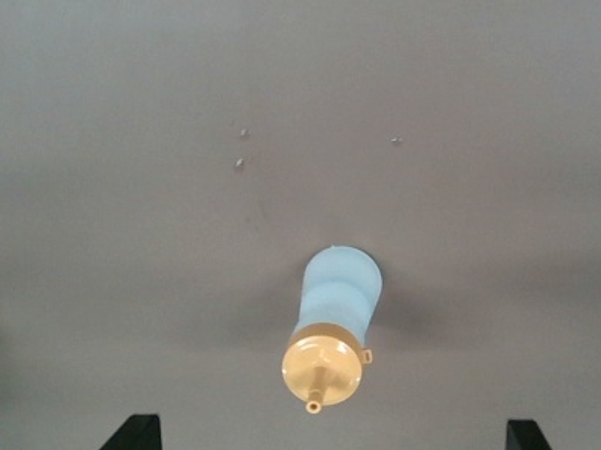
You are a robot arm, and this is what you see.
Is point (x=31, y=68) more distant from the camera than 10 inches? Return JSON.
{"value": true}
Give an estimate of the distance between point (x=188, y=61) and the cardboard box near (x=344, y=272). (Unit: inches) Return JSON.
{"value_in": null}
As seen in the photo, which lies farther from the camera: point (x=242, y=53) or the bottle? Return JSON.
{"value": "point (x=242, y=53)"}
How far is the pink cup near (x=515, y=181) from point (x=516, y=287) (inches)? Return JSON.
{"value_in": null}
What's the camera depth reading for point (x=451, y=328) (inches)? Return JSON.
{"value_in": 21.0}
